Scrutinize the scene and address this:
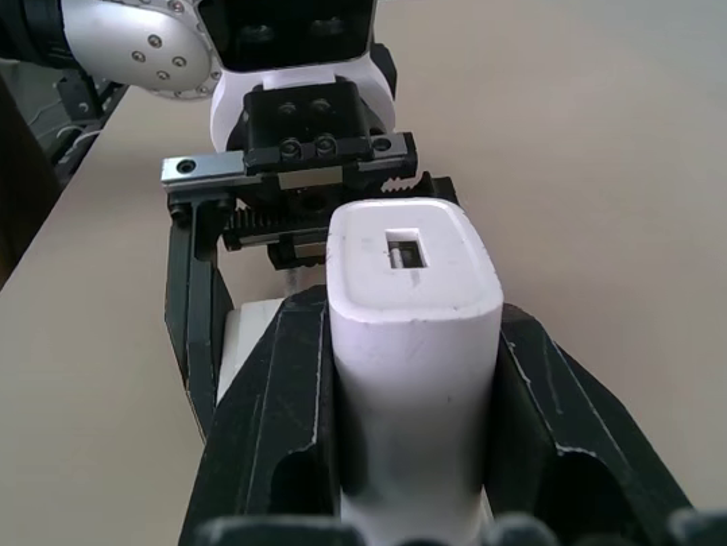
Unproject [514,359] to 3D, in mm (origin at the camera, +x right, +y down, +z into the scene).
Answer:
(20, 11, 70)

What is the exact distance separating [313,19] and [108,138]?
269 mm

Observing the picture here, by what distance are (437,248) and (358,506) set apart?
4.0 cm

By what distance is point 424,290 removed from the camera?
0.069 meters

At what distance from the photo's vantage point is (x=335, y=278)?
7.2cm

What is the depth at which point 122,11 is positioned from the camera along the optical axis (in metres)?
0.220

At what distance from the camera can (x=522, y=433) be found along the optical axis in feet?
0.211

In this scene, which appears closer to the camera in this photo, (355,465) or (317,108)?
(355,465)

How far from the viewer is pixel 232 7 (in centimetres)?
12.4

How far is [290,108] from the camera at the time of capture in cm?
15.3

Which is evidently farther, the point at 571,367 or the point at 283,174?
the point at 283,174

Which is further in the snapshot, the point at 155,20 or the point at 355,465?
the point at 155,20

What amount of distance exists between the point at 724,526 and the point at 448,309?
0.034 m

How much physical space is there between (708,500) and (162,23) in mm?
254

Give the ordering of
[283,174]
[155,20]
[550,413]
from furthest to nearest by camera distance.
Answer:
[155,20], [283,174], [550,413]

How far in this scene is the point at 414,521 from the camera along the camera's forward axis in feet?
0.260

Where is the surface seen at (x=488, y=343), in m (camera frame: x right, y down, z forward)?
(0.016, 0.009, 0.068)

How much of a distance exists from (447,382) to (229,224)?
4.41 inches

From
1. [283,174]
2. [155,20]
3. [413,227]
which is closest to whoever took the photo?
[413,227]

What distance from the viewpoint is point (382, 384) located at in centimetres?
6.7

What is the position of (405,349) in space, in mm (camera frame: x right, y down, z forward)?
(5, 9, 65)

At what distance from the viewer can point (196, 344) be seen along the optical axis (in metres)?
0.127
